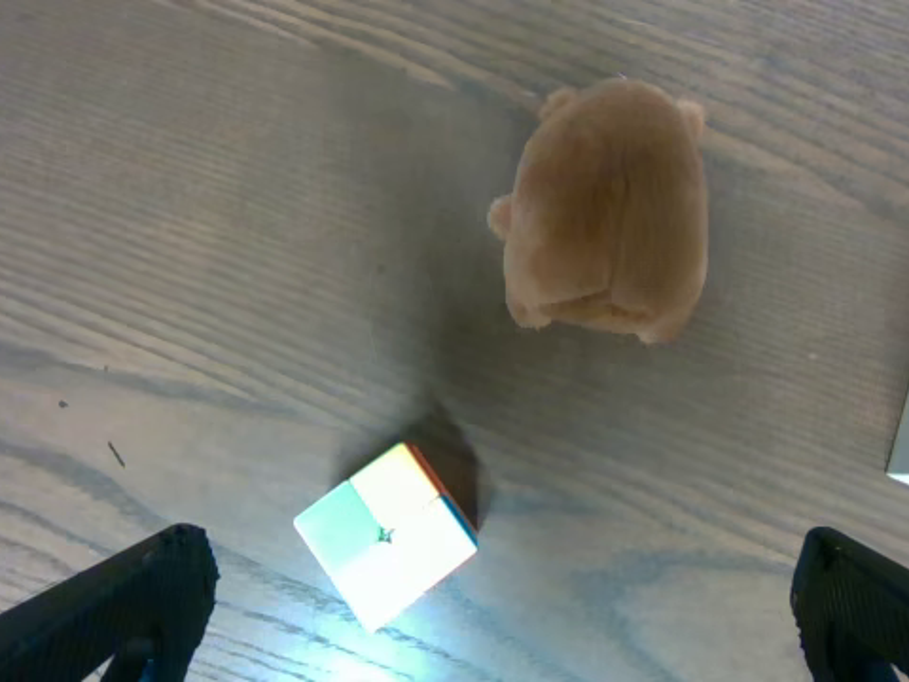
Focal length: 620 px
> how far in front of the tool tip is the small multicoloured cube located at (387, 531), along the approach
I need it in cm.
10.0 centimetres
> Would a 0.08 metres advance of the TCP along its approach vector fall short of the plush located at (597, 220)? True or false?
true
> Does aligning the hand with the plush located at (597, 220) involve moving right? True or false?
true
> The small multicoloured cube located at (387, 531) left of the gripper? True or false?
true
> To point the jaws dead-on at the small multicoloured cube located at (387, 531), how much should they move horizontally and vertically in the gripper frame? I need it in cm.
left by 3.9 centimetres; down by 8.8 centimetres
